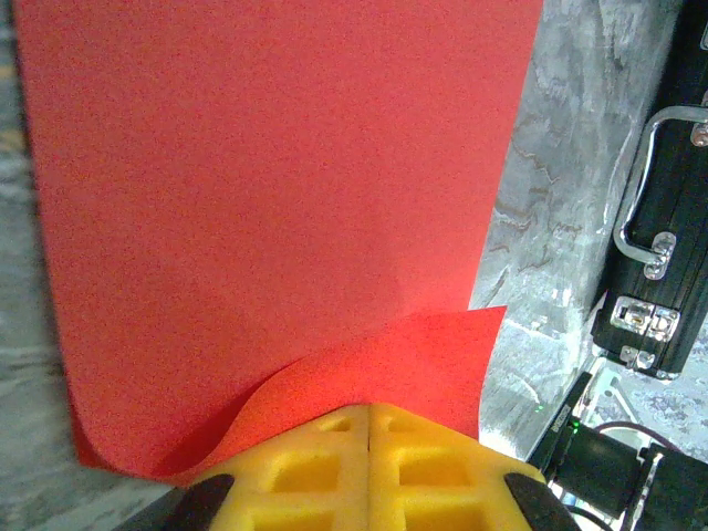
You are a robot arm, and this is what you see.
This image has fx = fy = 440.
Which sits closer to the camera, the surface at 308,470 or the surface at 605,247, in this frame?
the surface at 308,470
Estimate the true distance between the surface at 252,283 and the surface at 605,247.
12.8 inches
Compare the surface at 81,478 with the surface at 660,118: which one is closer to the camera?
the surface at 81,478
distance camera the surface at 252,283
2.4 inches
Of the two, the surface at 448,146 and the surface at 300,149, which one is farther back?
the surface at 448,146
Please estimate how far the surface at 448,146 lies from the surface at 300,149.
1.6 inches
